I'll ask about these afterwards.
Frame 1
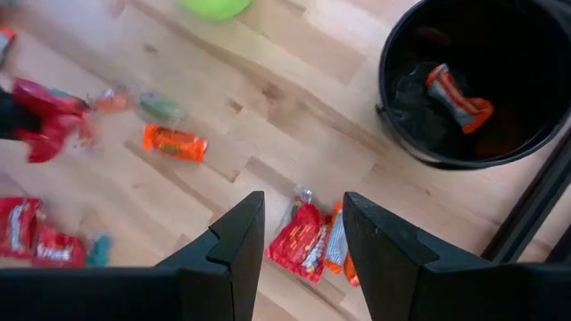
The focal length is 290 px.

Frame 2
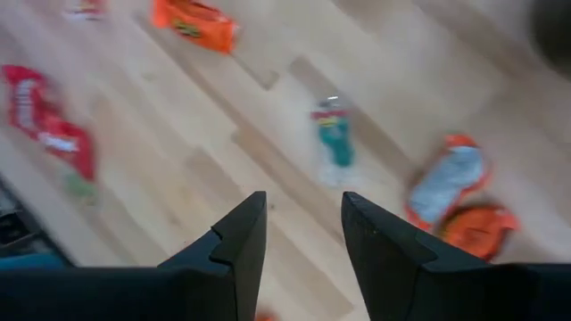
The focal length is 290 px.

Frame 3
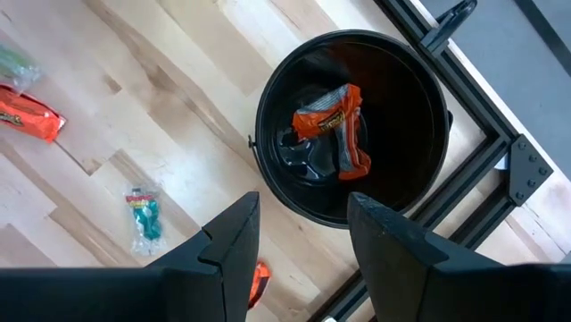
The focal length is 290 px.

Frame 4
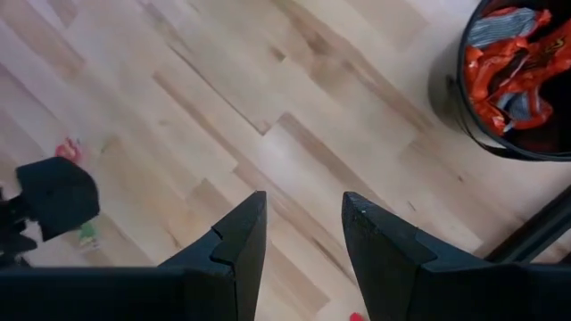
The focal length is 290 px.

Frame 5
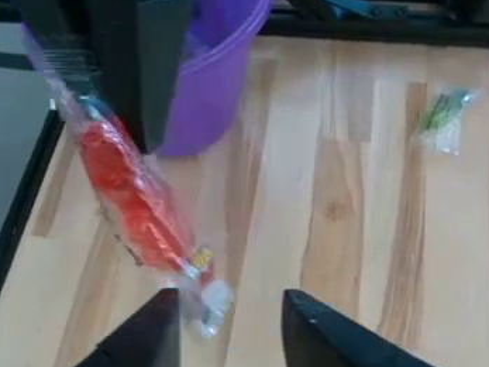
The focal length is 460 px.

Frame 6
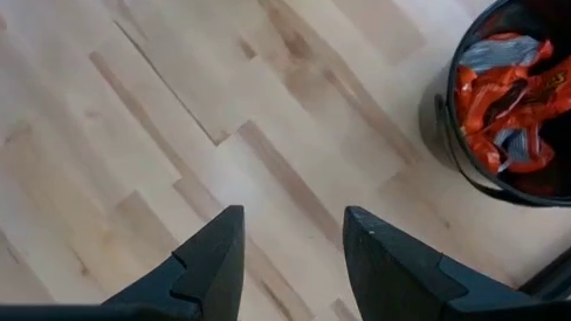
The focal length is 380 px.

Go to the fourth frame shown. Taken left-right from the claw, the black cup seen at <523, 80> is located 0.213 metres right.
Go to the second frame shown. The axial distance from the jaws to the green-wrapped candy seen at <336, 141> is 0.134 metres.
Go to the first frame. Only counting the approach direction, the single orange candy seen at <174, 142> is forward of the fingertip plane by 0.243 metres.
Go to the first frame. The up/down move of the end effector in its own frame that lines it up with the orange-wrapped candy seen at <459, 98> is 0.008 metres up.
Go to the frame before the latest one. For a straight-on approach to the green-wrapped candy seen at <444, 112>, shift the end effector 0.189 metres right and 0.021 metres up.
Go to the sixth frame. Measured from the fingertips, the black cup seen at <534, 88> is 0.293 metres away.
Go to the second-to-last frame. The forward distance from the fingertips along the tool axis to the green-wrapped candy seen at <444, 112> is 0.287 metres.
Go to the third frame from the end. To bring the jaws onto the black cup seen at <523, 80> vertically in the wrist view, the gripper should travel 0.030 metres up.
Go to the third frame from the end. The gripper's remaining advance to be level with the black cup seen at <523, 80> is 0.182 metres.
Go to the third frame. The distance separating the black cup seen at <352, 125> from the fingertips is 0.207 metres.
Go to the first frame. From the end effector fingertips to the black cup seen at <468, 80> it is 0.311 metres.
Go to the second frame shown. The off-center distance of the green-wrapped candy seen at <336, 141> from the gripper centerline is 0.033 metres right.
